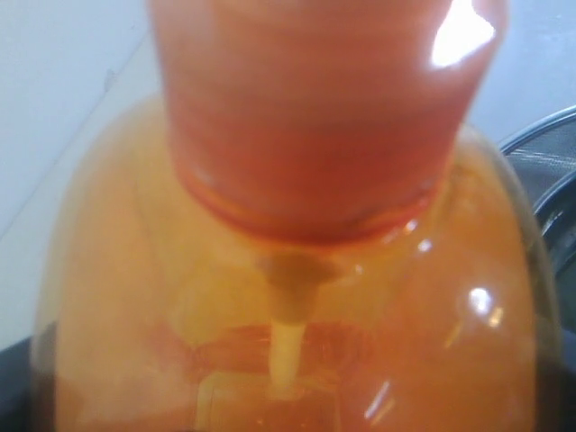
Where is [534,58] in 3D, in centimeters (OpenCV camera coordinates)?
(16.5, -10.6, 29.6)

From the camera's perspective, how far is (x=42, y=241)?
0.368 metres

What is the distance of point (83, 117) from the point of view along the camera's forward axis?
419mm

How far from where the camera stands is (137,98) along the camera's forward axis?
410mm

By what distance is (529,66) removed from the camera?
294mm

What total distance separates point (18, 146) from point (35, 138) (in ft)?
0.052

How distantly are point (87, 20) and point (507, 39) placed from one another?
1.141 feet

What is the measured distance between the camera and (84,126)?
418 mm

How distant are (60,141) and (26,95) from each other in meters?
0.051

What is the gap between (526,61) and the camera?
0.973 ft

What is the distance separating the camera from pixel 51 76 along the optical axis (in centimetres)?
38.2

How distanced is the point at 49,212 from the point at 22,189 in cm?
3.6

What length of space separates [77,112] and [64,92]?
0.022 m

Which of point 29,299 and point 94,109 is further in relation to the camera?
point 94,109

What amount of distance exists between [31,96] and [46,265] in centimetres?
14.3

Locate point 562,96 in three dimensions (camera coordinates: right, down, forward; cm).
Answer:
(17.2, -7.5, 27.8)

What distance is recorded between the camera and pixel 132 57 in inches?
17.27

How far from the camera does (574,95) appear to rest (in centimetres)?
27.6

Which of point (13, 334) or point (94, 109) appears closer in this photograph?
point (13, 334)

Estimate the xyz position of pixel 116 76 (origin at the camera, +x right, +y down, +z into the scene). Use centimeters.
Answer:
(-16.9, -13.8, 43.4)
